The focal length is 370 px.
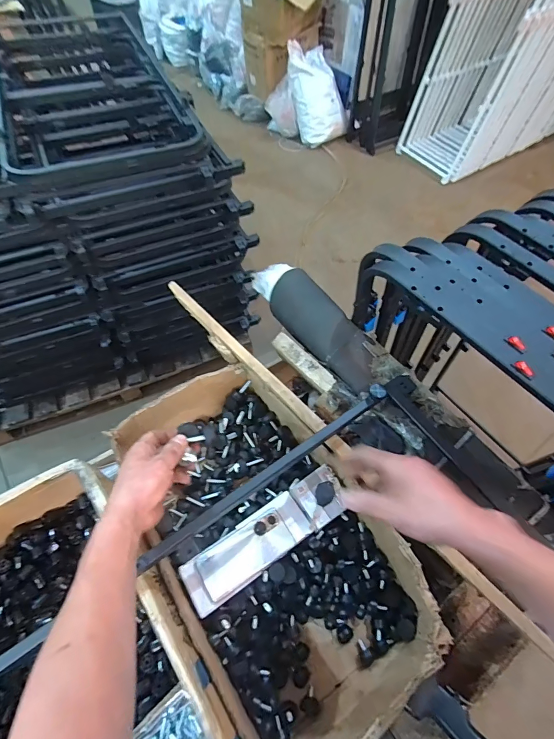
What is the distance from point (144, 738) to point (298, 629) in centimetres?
26.0

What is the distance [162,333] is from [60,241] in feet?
1.522

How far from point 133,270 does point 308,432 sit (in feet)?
2.623

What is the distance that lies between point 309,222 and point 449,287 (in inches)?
75.20

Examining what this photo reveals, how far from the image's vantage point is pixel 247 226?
221.5 cm

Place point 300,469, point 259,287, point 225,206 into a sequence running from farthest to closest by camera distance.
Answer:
point 225,206, point 259,287, point 300,469

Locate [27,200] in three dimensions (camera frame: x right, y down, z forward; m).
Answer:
(-0.610, -0.414, 0.912)

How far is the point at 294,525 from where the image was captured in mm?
655

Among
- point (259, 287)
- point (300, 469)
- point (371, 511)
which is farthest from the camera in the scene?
point (259, 287)

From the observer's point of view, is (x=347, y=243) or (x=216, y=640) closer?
(x=216, y=640)

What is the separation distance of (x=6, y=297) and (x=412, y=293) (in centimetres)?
109.4

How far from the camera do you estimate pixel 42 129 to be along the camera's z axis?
47.72 inches

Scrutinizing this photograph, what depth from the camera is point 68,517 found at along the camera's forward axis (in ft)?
2.225

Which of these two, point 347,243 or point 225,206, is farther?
point 347,243

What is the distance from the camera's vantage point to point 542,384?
472 millimetres

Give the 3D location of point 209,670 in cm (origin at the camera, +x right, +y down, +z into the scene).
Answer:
(-9.0, 40.4, 50.0)

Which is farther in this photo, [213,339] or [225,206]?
[225,206]

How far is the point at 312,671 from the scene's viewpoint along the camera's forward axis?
0.597 meters

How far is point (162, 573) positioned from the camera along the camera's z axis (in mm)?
556

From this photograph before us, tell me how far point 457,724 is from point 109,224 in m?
1.281

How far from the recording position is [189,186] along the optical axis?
1.042m

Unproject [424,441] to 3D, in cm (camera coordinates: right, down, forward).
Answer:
(24.3, 11.8, 61.3)

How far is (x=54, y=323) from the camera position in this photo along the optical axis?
3.838 ft
